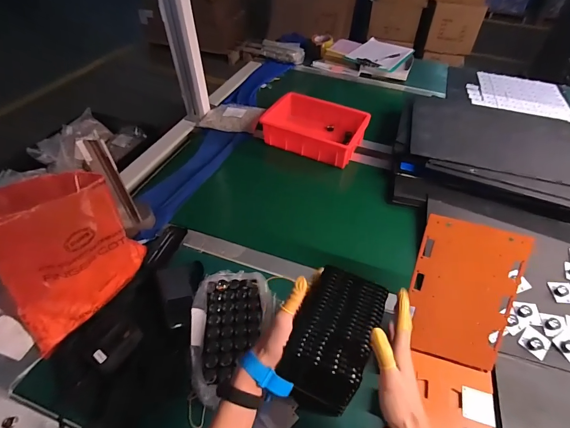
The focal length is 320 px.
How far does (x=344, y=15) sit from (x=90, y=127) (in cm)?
203.1

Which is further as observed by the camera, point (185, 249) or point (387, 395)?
point (185, 249)

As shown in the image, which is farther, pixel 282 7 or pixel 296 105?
pixel 282 7

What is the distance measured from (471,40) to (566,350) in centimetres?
224.7

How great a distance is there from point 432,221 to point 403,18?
232.3 centimetres

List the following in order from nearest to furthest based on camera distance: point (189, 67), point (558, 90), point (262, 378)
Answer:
point (262, 378), point (189, 67), point (558, 90)

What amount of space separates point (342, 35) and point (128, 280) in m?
2.474

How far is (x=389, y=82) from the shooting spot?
1262 mm

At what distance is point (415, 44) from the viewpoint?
7.304ft

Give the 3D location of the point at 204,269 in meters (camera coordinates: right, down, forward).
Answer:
(-0.163, 0.113, 0.685)

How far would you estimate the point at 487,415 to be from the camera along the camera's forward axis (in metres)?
0.485

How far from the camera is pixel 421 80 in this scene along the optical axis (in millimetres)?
2102

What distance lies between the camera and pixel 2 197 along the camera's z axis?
0.562m

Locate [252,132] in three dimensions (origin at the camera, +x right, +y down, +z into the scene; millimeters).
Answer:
(-99, -260, 1014)

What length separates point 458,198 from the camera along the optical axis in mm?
798

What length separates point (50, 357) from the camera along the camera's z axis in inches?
23.20

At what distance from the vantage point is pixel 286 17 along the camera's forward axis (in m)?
2.157

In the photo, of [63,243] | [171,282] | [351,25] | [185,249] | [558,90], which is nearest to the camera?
[63,243]

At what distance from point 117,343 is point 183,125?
0.683m

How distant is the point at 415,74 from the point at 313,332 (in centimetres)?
229.4

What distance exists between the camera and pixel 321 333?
1.407 ft

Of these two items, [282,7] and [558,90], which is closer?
[558,90]

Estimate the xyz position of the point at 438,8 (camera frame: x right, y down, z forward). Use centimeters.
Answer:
(106.8, -143.4, 209.2)
